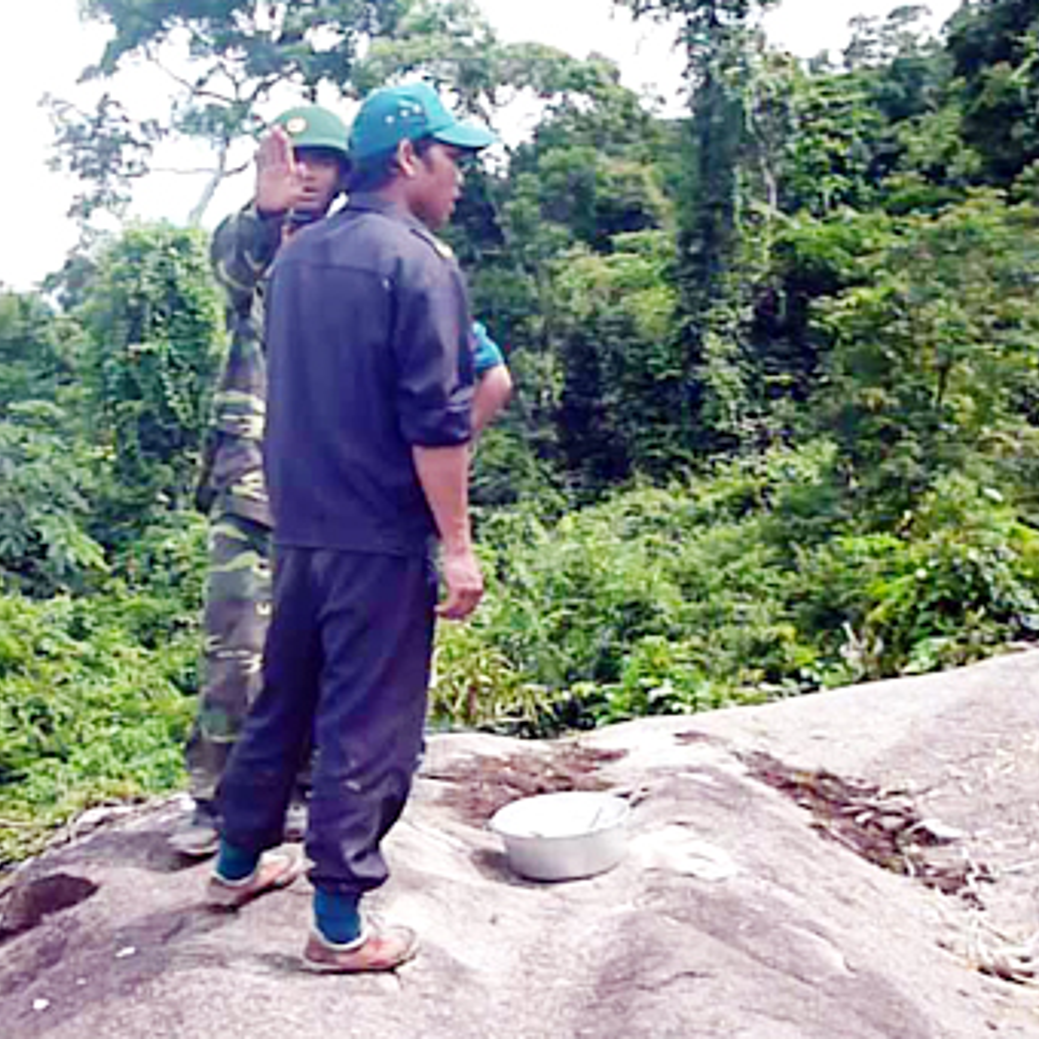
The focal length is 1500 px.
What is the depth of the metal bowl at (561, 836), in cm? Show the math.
Edges: (490, 828), (632, 813)
Actual size ~ 31.9 cm
Apparent size = sqrt((632 - 490)**2 + (828 - 813)**2) = 143 px
Depth = focal length * actual size / apparent size = 1500 * 31.9 / 143 = 334.6 cm
